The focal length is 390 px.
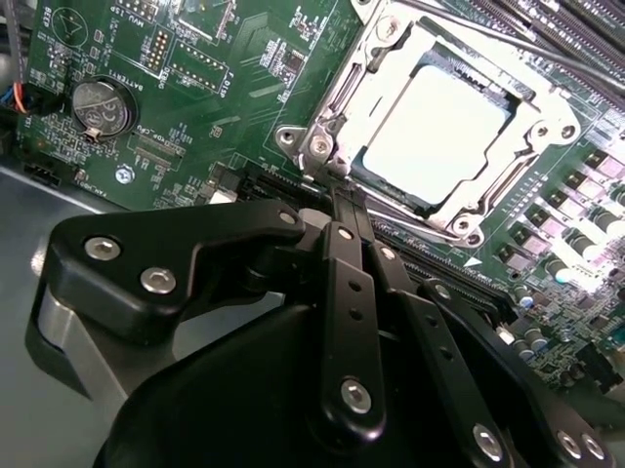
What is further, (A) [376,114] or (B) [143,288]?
(A) [376,114]

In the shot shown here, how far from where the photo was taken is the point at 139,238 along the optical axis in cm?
7.9

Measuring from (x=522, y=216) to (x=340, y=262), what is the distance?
11.0 cm

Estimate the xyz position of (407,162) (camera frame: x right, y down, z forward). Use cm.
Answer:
(3.7, -2.7, 14.9)

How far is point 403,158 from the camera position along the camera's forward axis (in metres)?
0.148

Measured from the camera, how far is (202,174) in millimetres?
161

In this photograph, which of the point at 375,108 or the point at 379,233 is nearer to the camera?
the point at 375,108

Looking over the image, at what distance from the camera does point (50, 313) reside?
7.2cm

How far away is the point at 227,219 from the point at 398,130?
0.078 metres

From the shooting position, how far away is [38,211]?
0.514 feet

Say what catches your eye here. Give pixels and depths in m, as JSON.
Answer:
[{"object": "cpu cover", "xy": [338, 107], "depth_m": 0.140}]

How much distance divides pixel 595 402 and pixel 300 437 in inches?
8.39

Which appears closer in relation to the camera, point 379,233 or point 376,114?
point 376,114

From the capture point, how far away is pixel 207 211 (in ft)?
0.319

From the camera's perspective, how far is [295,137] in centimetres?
15.1

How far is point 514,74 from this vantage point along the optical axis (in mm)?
137

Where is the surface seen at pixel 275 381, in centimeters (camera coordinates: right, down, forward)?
(-0.6, 2.7, 6.8)

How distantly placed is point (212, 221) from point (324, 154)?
68mm
